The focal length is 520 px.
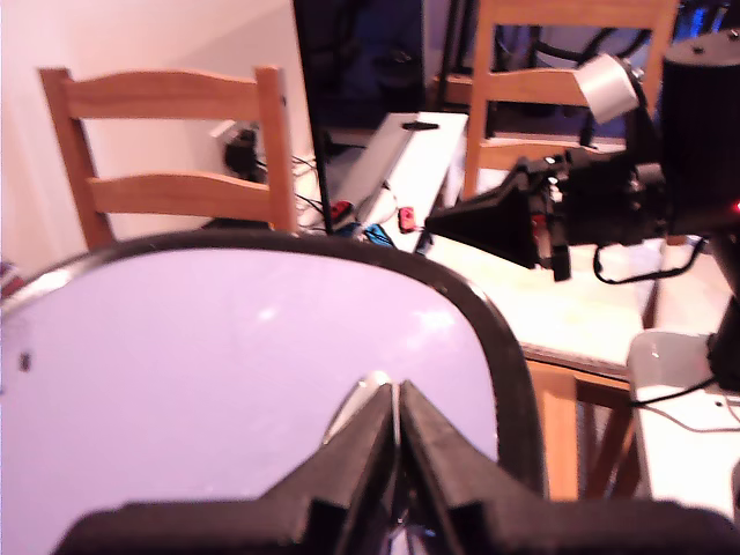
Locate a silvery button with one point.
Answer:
(368,380)

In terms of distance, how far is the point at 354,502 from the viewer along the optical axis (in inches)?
3.15

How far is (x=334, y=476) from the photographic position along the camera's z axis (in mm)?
86

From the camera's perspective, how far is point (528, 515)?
0.055m

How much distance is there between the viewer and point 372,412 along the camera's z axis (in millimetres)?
111

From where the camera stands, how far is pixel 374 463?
9.3cm

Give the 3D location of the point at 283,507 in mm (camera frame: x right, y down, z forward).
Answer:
(-10, 26, 58)

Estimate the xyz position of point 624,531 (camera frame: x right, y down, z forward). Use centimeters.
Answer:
(2.5, 2.6, 5.3)

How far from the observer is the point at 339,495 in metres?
0.080

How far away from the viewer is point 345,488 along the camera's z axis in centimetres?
8.2

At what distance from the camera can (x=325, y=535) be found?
2.49 inches
